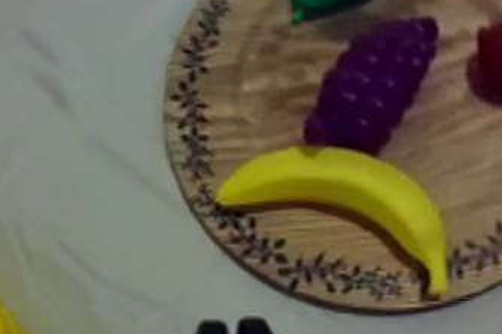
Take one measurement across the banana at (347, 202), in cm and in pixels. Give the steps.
Physical size ≈ 13.5 cm
Opposite edges: (250, 160), (445, 244)
Size in pixels = √((445 - 250)² + (244 - 160)²) = 212 px
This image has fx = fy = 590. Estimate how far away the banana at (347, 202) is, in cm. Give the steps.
Depth = focal length × physical size / size in pixels = 590 × 13.5 / 212 = 37.6 cm
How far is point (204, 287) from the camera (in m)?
0.403
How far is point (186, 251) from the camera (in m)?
0.414
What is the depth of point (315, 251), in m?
0.381
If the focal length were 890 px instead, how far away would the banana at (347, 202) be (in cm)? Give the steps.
Depth = focal length × physical size / size in pixels = 890 × 13.5 / 212 = 56.7 cm
